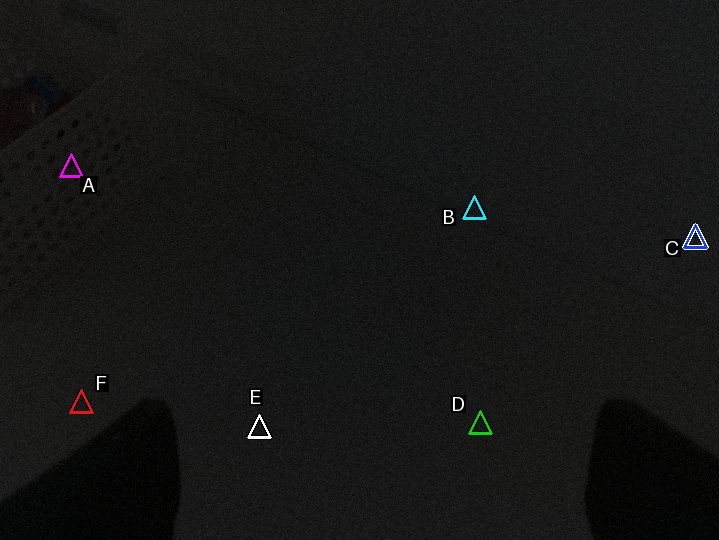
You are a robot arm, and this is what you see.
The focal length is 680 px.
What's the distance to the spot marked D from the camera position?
around 20.6 inches

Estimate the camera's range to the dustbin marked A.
around 22.2 inches

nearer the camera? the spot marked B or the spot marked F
the spot marked F

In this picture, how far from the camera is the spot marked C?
around 21.1 inches

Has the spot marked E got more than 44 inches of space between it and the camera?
no

